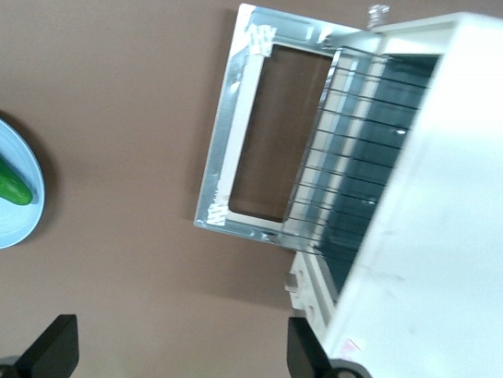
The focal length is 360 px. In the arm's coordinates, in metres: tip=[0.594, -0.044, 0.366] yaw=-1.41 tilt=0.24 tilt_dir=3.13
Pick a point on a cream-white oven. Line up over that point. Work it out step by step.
Cream-white oven: at (429, 249)
Going straight down, the gripper lands at: (214, 144)
Error right in the image ≈ 0.195 m
Error up in the image ≈ -0.054 m
Image right, in the arm's axes = (cos(yaw), sin(yaw)) = (cos(-1.41), sin(-1.41)) = (0.160, -0.987)
Image up, in the arm's axes = (-sin(yaw), cos(yaw)) = (0.987, 0.160)
Move = error right × image right + error up × image up = 0.195 × (0.160, -0.987) + (-0.054) × (0.987, 0.160) = (-0.022, -0.201) m
Goal = tip + move = (0.594, -0.044) + (-0.022, -0.201) = (0.572, -0.245) m
Distance to move = √((-0.022)² + (-0.201)²) = 0.202 m
Lined up before the move (within 0.02 m)? 0.202 ≥ 0.02, so no
